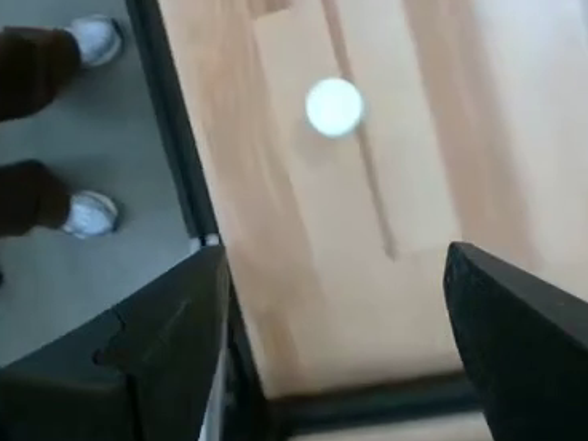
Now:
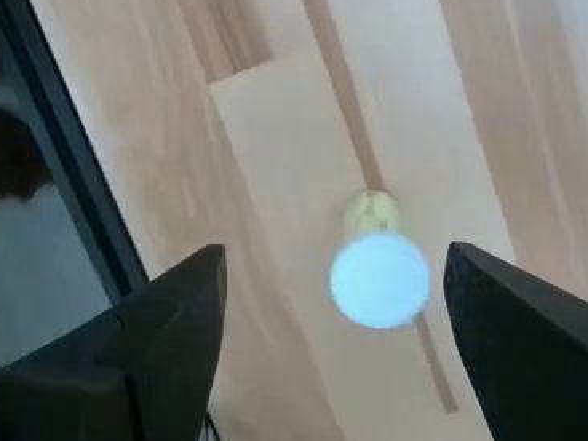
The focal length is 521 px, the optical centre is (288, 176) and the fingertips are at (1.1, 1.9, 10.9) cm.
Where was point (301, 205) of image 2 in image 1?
[302, 103]
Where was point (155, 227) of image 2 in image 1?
[207, 114]
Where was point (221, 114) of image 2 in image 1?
[257, 41]
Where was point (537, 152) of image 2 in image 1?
[455, 81]
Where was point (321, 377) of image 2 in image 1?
[306, 228]
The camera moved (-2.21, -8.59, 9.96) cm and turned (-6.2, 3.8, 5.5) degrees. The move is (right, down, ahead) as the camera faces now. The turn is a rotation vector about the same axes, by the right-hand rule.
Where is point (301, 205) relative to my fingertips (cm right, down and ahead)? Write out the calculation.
Match in image 1: (302, 103)
Lens distortion: small
Without the rotation = (302, 103) rotated by (6.2, -3.8, -5.5) degrees = (257, 45)
Parallax in y = 45 - 205 = -160 px
Pixels from centre = 45 - 176 = -131 px
Depth = (focal length * move down - pixels from centre * move ahead) / parallax = (521 * (-8.59) - (-131) * 9.96) / (-160) = (-4475.39 - (-1304.76)) / (-160) = -3170.63 / (-160) = 19.8 cm
Right of the camera = (x - centre x) * depth / focal length = (301 - 288) * 19.8 / 521 = 0.5 cm
Down from the camera = (y - centre y) * depth / focal length = (205 - 176) * 19.8 / 521 = 1.1 cm
Offset = (right, down, depth) - fingertips = (0.5, 1.1, 19.8) - (1.1, 1.9, 10.9) = (-0.6, -0.8, 8.9) cm
Would closing now pinch that exact spot? no
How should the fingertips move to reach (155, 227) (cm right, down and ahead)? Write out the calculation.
Match in image 1: (207, 114)
Lens distortion: small
Without the rotation = (207, 114) rotated by (6.2, -3.8, -5.5) degrees = (161, 65)
Parallax in y = 65 - 227 = -162 px
Pixels from centre = 65 - 176 = -111 px
Depth = (focal length * move down - pixels from centre * move ahead) / parallax = (521 * (-8.59) - (-111) * 9.96) / (-162) = (-4475.39 - (-1105.56)) / (-162) = -3369.83 / (-162) = 20.8 cm
Right of the camera = (x - centre x) * depth / focal length = (155 - 288) * 20.8 / 521 = -5.3 cm
Down from the camera = (y - centre y) * depth / focal length = (227 - 176) * 20.8 / 521 = 2.0 cm
Offset = (right, down, depth) - fingertips = (-5.3, 2.0, 20.8) - (1.1, 1.9, 10.9) = (-6.4, 0.1, 9.9) cm
Would closing now pinch that exact spot? no
